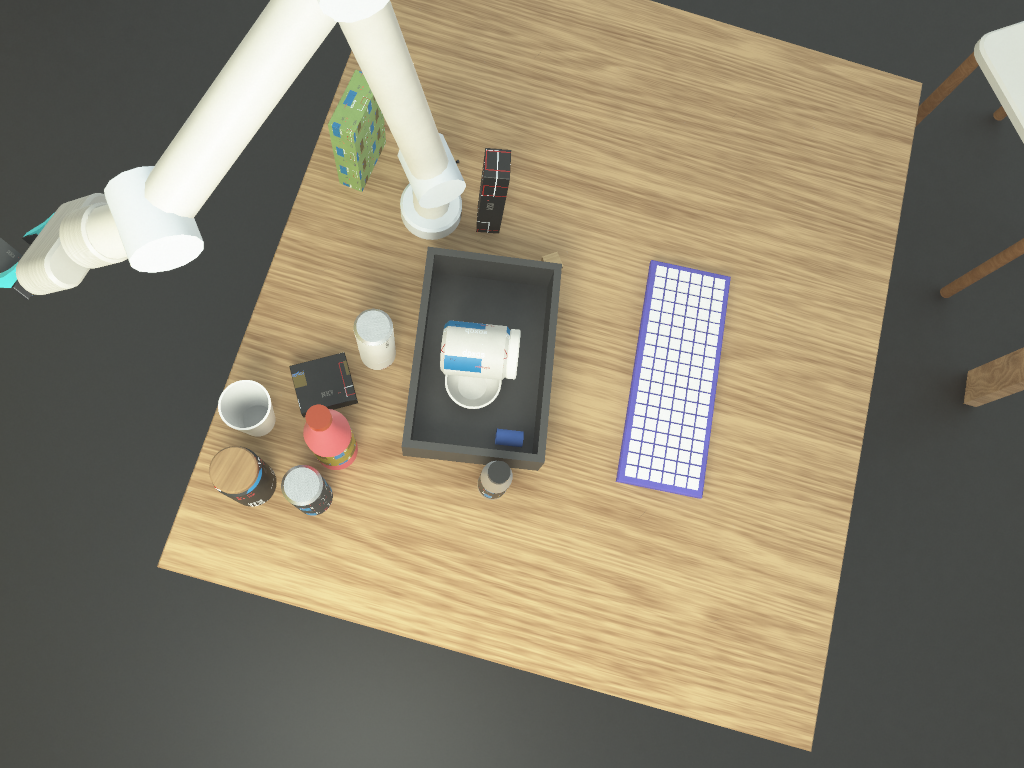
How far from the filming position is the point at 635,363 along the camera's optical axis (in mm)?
1328

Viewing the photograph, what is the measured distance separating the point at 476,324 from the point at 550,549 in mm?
342

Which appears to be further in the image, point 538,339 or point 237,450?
point 538,339

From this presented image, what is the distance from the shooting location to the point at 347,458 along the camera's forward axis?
120.6 cm

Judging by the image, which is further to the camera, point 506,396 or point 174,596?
point 174,596

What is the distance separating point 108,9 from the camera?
208.3 cm

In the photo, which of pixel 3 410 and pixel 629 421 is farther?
pixel 3 410

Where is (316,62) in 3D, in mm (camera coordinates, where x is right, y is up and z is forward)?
(-474, 779, 2102)

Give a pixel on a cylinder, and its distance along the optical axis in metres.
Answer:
[509, 437], 1.266 metres

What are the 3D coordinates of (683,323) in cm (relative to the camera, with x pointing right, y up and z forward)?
(26.7, 9.4, 135.0)

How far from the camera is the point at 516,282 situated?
134.9 cm

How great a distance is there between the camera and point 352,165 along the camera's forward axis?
4.230 feet

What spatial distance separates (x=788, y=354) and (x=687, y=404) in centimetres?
19.5

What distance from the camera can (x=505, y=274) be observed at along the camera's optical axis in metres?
1.322

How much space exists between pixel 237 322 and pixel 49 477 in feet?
1.636

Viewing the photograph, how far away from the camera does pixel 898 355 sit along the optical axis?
2.061m

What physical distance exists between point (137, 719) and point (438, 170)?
4.137 feet

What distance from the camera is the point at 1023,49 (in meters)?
1.750
